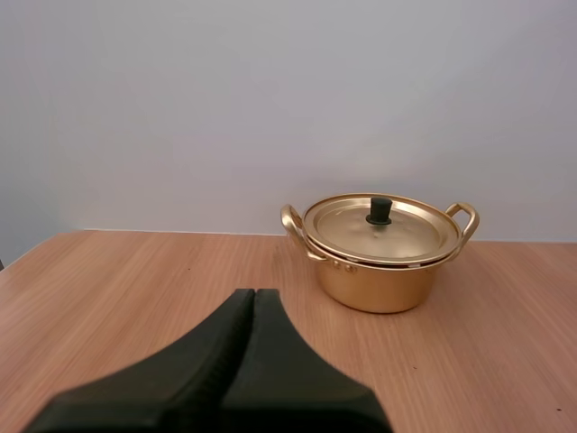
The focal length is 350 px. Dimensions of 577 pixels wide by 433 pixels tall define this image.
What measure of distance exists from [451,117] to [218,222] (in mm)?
345

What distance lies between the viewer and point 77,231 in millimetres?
522

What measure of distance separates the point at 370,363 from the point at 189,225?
0.328m

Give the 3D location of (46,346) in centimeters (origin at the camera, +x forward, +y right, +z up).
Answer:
(31.3, -22.4, -11.9)

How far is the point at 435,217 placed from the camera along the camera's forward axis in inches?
15.87

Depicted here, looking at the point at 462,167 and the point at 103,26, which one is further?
the point at 462,167

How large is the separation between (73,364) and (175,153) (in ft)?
0.908

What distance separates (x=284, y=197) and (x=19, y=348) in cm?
33.0

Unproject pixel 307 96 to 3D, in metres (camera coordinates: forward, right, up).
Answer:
(0.435, 0.016, 0.149)

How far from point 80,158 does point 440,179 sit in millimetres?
494

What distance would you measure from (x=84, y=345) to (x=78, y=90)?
0.315m

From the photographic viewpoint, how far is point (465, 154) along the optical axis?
1.512 ft

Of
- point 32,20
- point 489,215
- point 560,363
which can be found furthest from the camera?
point 489,215

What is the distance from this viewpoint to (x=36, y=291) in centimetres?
38.5

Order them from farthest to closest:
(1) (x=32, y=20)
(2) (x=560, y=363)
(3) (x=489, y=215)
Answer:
(3) (x=489, y=215) > (1) (x=32, y=20) > (2) (x=560, y=363)

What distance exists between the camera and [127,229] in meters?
0.525

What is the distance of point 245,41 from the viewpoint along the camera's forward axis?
409 mm

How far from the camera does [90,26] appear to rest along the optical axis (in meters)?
0.407

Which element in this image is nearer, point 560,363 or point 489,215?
point 560,363

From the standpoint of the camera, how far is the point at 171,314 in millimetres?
355

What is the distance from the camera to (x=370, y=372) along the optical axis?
29.4cm

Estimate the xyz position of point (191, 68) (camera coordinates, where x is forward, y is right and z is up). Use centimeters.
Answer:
(42.4, -12.6, 18.0)

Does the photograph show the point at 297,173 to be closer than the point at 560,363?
No
